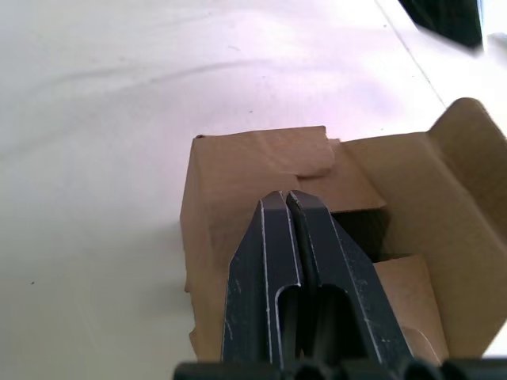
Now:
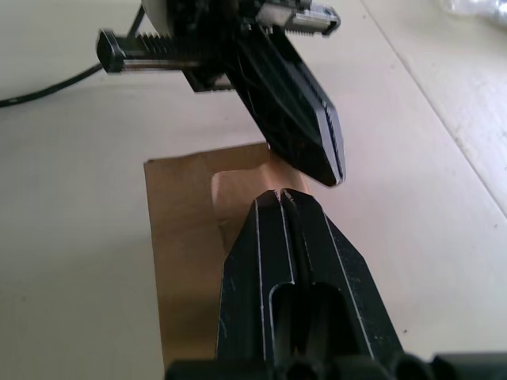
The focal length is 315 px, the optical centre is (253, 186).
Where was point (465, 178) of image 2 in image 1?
hidden
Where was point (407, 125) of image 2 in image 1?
hidden
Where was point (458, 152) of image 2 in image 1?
hidden
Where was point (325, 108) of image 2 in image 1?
moved
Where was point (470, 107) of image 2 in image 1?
hidden
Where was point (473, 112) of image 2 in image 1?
hidden
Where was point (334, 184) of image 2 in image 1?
moved
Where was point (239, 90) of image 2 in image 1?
moved
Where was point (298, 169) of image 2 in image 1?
moved
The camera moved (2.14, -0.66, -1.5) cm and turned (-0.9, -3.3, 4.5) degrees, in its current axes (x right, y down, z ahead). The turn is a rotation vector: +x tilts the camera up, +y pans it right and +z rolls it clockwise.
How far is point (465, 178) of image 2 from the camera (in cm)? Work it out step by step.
In image 1: hidden, so can't triangulate
Depth by eye ≈ 22.6 cm
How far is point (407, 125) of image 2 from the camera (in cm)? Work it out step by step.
In image 1: hidden, so can't triangulate
Depth by eye ≈ 25.4 cm
